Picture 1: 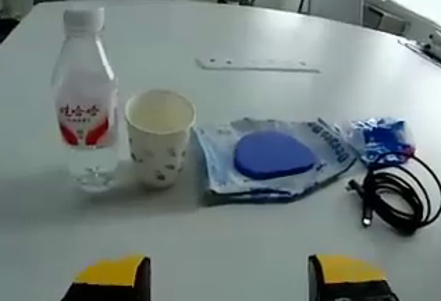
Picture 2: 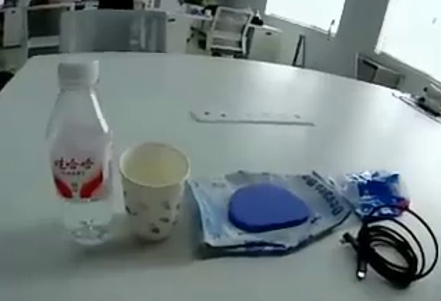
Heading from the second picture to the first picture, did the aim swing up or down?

down

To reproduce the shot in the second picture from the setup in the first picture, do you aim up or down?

up

